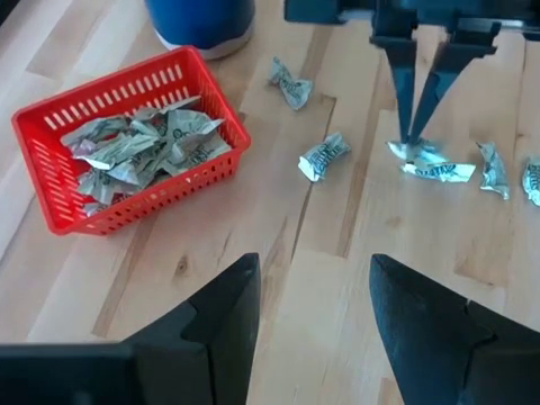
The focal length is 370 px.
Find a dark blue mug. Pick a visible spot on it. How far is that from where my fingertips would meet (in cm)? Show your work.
Where the fingertips would meet: at (317, 269), depth ≈ 11.0 cm
Dark blue mug: at (208, 24), depth ≈ 32.6 cm
Forward = object depth - fingertip depth = 32.6 - 11.0 = 21.6 cm
Right of the fingertips ≈ -7.7 cm
Down from the fingertips ≈ -18.3 cm
Distance = sqrt(forward^2 + right^2 + down^2) = sqrt(21.6^2 + (-7.7)^2 + (-18.3)^2) = 29.3 cm
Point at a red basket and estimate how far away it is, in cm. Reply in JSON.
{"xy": [171, 78], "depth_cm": 31.8}
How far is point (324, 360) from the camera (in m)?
0.271
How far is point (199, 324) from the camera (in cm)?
6.4
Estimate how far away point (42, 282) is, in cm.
28.6
